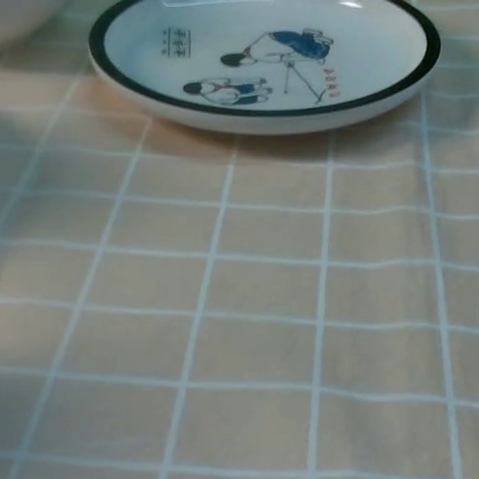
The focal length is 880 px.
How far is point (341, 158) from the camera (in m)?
0.435
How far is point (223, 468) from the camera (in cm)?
28.9
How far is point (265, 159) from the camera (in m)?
0.434
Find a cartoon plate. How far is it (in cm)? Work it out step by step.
Location: (266, 66)
Endpoints: (95, 67), (433, 67)
Size in pixels = 433 - 95 = 338 px
Actual size ≈ 17.6 cm
Distance = focal length × actual size / size in pixels = 880 × 17.6 / 338 = 45.8 cm
